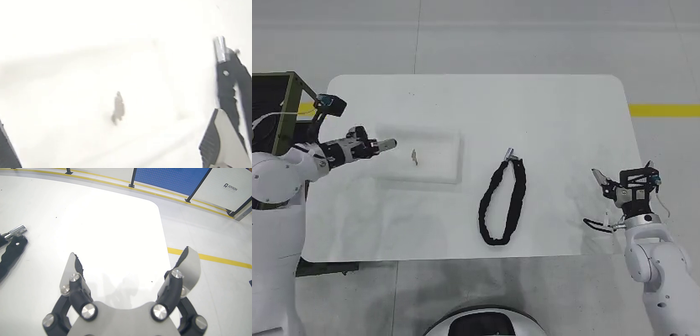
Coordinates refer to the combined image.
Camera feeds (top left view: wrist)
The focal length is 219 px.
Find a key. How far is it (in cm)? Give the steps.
Position in the image: (117, 114)
Opposite edges: (116, 124), (121, 95)
Span in the image = √((121 - 116)² + (124 - 95)²) = 29 px
True span ≈ 3.7 cm
Depth = focal length × true span / span in the image = 219 × 3.7 / 29 = 27.9 cm
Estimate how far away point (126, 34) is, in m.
0.308
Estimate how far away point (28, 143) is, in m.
0.218
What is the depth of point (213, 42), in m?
0.408
